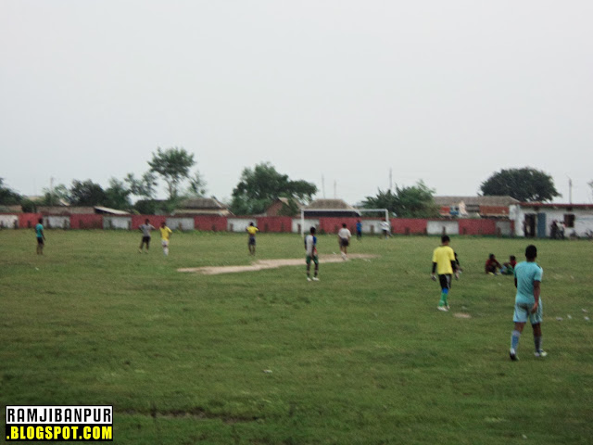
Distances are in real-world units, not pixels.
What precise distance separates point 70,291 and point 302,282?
705cm

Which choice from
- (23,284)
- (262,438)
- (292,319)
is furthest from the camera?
(23,284)

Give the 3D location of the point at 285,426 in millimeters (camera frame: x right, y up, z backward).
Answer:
(-108, -2064, -6918)

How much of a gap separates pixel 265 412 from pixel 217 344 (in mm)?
3956

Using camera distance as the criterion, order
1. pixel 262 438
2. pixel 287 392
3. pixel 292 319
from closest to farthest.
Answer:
pixel 262 438 → pixel 287 392 → pixel 292 319

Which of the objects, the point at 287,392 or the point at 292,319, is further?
the point at 292,319

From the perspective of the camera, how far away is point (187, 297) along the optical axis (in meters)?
17.6

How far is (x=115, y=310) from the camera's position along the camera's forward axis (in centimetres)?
1504

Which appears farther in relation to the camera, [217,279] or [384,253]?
[384,253]

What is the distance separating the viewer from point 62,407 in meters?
7.35

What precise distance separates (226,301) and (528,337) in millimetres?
7377

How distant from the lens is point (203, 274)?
23.8m

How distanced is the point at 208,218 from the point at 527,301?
6532 centimetres

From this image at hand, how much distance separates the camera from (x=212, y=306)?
15.9 metres

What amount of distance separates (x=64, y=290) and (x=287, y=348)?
9.68 m

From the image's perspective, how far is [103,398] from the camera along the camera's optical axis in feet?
25.6

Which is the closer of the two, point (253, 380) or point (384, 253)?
point (253, 380)

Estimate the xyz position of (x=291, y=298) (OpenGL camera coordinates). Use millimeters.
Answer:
(-130, -1948, -17453)

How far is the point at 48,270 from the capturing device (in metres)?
24.4

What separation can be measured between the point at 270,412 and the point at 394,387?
1878 millimetres

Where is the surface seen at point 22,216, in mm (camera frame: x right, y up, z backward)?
(-29510, 649, -73812)

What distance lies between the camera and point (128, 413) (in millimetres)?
7270

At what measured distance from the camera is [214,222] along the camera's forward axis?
7438 centimetres
